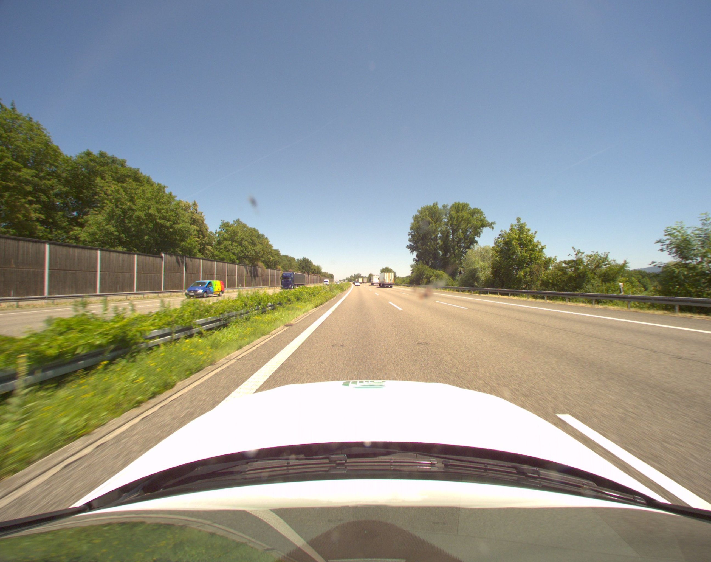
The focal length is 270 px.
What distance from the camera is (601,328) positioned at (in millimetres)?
8381

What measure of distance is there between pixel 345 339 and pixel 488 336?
397 centimetres

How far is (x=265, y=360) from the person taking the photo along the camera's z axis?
5.36 meters

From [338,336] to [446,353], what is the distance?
10.5 feet

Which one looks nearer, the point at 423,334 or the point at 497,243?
the point at 423,334

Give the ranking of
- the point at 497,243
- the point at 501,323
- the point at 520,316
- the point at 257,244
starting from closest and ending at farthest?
the point at 501,323 < the point at 520,316 < the point at 497,243 < the point at 257,244

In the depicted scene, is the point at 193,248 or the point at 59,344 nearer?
the point at 59,344

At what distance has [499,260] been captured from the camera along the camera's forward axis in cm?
3023

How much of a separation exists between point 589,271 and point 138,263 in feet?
139

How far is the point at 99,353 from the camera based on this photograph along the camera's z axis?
162 inches

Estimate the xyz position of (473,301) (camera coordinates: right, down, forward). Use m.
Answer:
(8.45, 1.64, 19.98)

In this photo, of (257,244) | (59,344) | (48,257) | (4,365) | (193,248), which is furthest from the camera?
(257,244)

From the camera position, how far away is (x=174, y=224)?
34.5 m

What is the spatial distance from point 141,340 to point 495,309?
47.5ft

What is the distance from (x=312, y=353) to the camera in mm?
5765

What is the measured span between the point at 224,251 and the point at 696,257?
57533 millimetres

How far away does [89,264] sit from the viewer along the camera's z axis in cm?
2398

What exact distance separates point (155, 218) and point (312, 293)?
949 inches

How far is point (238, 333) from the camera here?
23.5 ft

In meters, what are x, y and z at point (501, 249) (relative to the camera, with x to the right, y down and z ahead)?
(15.15, -3.18, 28.52)

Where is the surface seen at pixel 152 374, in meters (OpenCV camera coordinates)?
(-3.03, 1.37, 3.87)

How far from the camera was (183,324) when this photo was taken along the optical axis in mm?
5947

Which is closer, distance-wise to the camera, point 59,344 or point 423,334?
point 59,344
